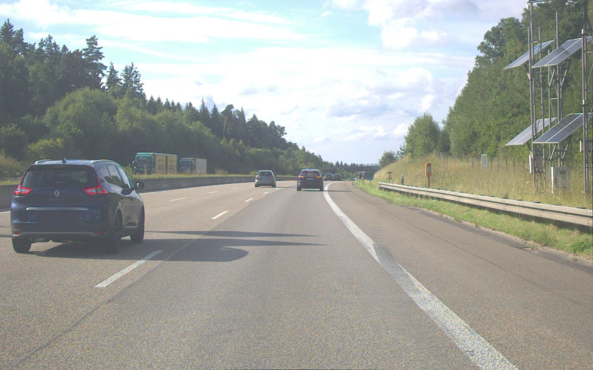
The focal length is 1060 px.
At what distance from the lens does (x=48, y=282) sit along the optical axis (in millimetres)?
13874

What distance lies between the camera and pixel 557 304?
1217 centimetres

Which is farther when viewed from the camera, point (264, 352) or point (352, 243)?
point (352, 243)

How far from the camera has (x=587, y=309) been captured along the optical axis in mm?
11847

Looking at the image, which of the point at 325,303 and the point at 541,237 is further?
the point at 541,237

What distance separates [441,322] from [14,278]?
6513 mm

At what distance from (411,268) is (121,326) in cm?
704

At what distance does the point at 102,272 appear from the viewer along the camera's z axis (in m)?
15.4

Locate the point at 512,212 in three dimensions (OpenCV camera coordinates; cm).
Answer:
(635, 91, 3079)

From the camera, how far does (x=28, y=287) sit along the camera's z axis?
13.5 meters

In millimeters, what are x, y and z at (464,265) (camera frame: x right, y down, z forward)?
(2712, 1349, 16935)

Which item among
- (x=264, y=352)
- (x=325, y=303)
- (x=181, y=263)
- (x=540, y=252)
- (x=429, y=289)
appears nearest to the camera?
(x=264, y=352)

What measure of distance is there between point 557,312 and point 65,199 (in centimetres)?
792

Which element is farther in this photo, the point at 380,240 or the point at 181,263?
the point at 380,240

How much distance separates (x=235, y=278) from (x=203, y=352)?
5907mm

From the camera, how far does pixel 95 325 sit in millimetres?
10271

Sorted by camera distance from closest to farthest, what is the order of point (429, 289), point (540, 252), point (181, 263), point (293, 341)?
point (293, 341) < point (429, 289) < point (181, 263) < point (540, 252)

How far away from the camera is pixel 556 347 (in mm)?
9187

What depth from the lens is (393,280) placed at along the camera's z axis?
14.5 m

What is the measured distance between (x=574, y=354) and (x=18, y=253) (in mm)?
11604

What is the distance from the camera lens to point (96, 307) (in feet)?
38.0

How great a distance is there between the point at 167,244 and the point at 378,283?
7756 millimetres

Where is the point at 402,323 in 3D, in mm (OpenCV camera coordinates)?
(1075, 1404, 10521)
